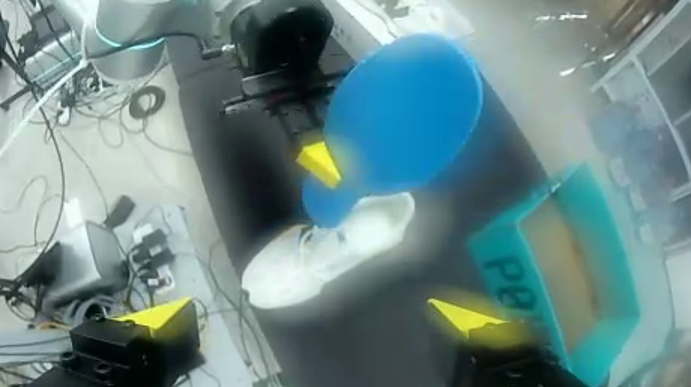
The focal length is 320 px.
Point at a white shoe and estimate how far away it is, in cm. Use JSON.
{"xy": [305, 257], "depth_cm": 43.0}
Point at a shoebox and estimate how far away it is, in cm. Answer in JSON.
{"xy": [359, 32], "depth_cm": 59.1}
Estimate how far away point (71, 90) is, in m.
1.42
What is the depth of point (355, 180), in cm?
23.8
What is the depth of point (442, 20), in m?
0.64
